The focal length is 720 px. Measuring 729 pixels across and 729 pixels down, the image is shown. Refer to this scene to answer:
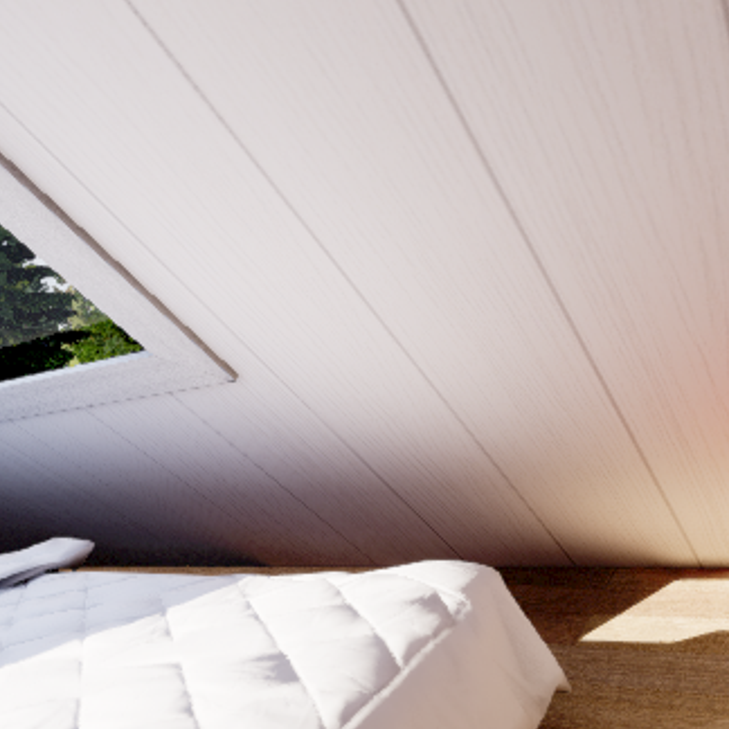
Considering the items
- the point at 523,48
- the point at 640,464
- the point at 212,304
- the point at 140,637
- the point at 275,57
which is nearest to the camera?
the point at 523,48

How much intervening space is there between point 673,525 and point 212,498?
94cm

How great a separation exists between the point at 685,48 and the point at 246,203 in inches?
19.2

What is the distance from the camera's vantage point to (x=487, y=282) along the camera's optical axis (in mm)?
864

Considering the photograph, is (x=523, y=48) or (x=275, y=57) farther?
(x=275, y=57)

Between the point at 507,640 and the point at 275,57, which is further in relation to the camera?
the point at 507,640

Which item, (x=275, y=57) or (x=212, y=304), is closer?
(x=275, y=57)

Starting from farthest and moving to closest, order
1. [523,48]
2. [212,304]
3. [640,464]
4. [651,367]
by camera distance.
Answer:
[640,464] > [212,304] > [651,367] > [523,48]

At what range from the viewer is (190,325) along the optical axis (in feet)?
3.52

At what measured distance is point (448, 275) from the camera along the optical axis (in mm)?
868

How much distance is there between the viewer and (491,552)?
1540 millimetres

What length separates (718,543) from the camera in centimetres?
129

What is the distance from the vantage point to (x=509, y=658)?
0.88 m

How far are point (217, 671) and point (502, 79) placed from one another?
63 centimetres

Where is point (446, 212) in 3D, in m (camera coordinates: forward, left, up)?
(0.78, -0.09, 0.17)

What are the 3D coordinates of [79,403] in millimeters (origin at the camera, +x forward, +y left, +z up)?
(1342, 526, -67)

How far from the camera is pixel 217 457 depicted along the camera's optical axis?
1442mm

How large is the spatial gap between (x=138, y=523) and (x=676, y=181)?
1.58m

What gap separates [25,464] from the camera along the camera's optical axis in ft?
5.57

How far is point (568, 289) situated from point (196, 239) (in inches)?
18.3

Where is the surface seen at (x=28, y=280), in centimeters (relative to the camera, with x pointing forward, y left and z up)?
(3922, 1845, 478)

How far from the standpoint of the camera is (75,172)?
0.85m

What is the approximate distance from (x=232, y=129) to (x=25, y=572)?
0.86 meters
